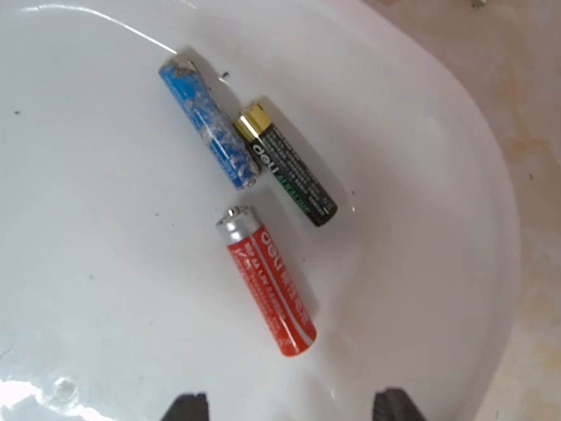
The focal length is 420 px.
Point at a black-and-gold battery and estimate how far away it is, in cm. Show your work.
Position in the image: (271, 148)
Edge pixels: (243, 111), (327, 221)
Size in the image = sqrt((327 - 243)**2 + (221 - 111)**2) = 138 px
Physical size ~ 4.3 cm
Distance = focal length * physical size / size in the image = 420 * 4.3 / 138 = 13.1 cm
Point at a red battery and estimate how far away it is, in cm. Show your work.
Position in the image: (250, 242)
Edge pixels: (232, 208), (304, 350)
Size in the image = sqrt((304 - 232)**2 + (350 - 208)**2) = 159 px
Physical size ~ 5.0 cm
Distance = focal length * physical size / size in the image = 420 * 5.0 / 159 = 13.2 cm
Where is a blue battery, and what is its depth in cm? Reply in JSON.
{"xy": [183, 80], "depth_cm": 12.6}
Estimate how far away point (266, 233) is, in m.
0.136
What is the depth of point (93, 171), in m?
0.131
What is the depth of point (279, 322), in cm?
13.7
